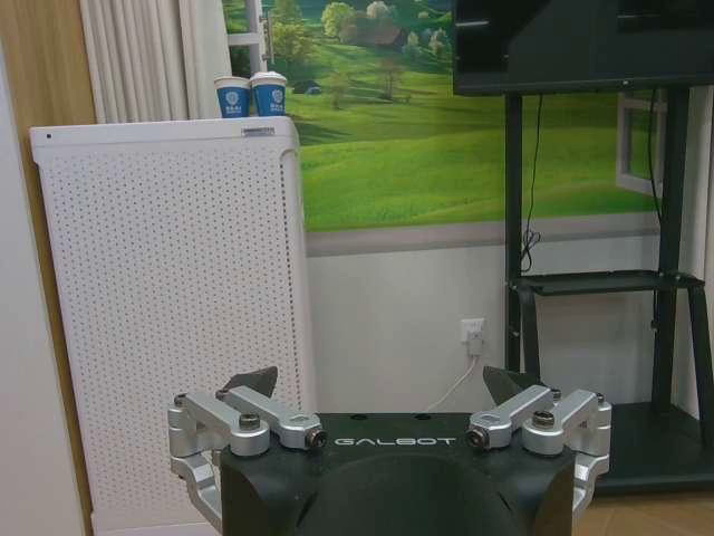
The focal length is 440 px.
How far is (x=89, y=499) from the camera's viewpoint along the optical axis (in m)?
1.091

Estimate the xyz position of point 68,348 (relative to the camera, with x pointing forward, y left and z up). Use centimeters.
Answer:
(101.8, 67.4, -17.0)

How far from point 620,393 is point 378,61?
4.910 feet

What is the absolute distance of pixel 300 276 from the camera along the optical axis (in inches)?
40.65

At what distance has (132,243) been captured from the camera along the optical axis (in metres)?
0.984

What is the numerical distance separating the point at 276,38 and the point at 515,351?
1.285 metres

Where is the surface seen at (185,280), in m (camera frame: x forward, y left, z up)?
(1.003, 0.394, -0.011)

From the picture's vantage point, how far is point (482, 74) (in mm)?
1213

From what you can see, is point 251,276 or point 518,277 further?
point 518,277

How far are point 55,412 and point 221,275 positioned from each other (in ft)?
1.693

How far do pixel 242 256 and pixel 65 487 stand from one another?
2.351 feet

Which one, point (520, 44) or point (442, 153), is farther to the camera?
point (442, 153)

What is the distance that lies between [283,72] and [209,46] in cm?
23.4

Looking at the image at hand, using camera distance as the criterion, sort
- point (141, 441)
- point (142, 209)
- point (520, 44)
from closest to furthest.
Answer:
point (142, 209) < point (141, 441) < point (520, 44)

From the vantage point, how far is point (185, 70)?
4.167 feet

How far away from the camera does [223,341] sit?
3.380 feet

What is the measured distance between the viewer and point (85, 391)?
40.77 inches

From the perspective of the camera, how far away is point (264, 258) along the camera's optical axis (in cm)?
100.4

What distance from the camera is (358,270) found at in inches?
60.15

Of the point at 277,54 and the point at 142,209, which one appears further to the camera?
the point at 277,54

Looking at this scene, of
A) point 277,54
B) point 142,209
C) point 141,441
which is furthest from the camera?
point 277,54

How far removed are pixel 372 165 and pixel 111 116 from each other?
79.4 centimetres

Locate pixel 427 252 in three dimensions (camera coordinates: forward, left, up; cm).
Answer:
(153.2, -24.1, 7.9)
